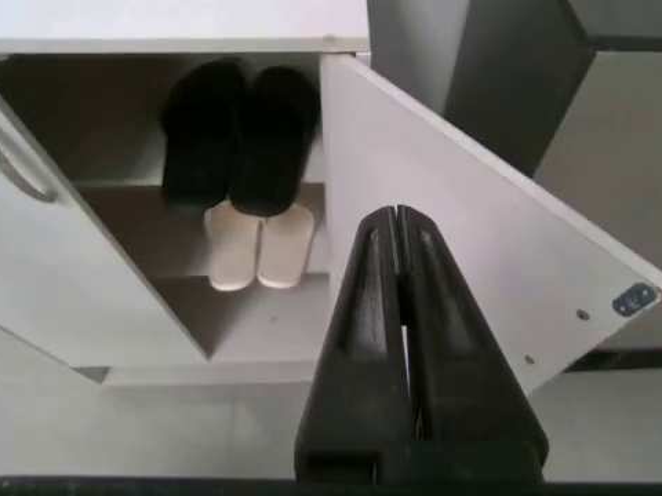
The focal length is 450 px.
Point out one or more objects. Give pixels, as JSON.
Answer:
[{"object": "open cabinet door", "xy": [505, 234]}]

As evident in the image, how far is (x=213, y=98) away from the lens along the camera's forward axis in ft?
1.816

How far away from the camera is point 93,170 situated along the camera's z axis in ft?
1.855

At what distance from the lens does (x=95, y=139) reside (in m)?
0.568

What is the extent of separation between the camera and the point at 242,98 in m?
0.565

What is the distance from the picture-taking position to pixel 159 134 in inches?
22.60

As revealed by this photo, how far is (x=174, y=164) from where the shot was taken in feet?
1.804
